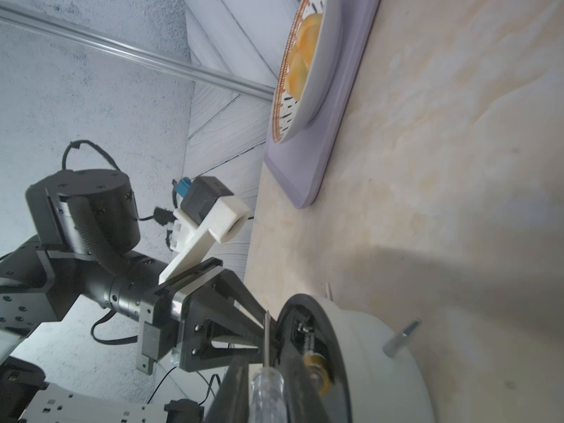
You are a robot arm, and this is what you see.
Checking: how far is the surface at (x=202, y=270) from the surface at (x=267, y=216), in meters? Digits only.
0.273

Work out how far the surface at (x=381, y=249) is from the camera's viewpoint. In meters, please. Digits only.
0.163

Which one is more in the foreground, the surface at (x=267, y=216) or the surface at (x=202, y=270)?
surface at (x=202, y=270)

